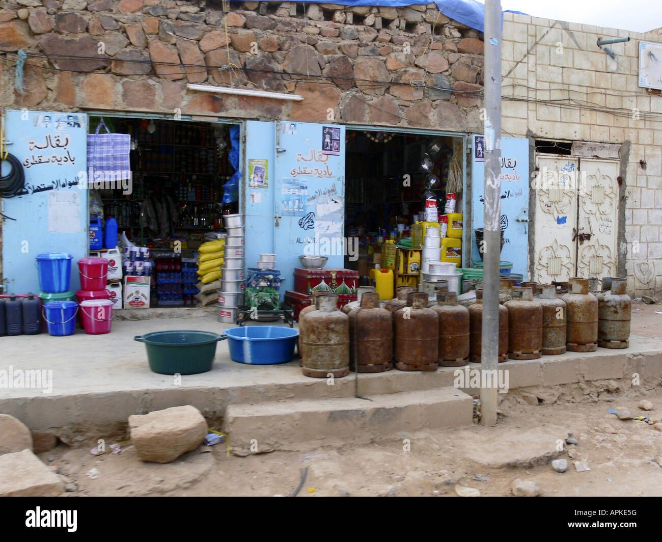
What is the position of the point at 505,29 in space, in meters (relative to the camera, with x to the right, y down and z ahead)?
(2.98, -4.13, 9.81)

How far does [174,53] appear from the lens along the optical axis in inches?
308

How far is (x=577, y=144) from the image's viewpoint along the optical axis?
1042 centimetres

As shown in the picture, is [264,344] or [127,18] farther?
[127,18]

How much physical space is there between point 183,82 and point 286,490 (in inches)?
231

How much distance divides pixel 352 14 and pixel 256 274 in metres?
4.30

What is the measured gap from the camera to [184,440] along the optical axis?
13.7ft

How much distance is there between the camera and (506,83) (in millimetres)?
9828

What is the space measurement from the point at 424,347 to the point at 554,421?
1.52 meters

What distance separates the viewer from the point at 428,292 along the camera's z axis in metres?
6.07

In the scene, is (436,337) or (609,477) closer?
(609,477)

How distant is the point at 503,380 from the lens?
5.73 metres

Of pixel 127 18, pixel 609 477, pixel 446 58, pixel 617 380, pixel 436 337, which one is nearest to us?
pixel 609 477

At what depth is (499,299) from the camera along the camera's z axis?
6.01 metres

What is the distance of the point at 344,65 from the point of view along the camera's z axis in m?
8.63

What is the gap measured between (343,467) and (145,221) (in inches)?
322

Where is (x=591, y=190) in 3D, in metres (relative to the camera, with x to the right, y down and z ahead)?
(4.82, -1.49, 10.63)

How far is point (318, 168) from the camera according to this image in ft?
28.2

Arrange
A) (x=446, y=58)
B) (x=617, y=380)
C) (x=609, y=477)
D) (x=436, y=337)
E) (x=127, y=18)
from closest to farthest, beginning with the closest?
(x=609, y=477)
(x=436, y=337)
(x=617, y=380)
(x=127, y=18)
(x=446, y=58)

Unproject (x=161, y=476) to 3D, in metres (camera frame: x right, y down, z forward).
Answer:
(-1.21, 1.46, 4.07)

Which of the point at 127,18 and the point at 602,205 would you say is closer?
the point at 127,18

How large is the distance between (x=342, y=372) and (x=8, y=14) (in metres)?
6.22

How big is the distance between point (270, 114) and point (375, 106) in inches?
65.6
